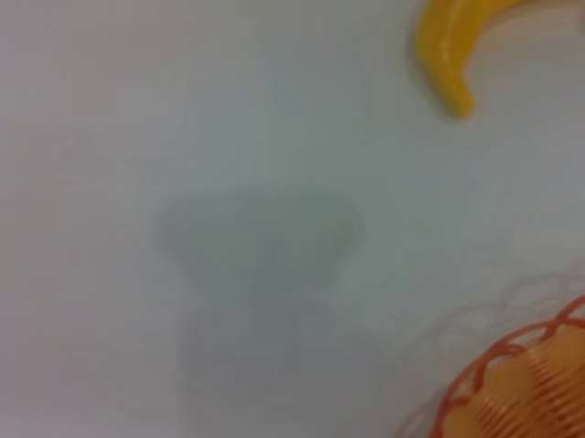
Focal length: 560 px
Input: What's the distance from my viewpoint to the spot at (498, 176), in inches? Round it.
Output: ~12 inches
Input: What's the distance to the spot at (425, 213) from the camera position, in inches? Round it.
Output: ~12 inches
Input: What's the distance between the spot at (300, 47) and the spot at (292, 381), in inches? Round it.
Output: ~8 inches
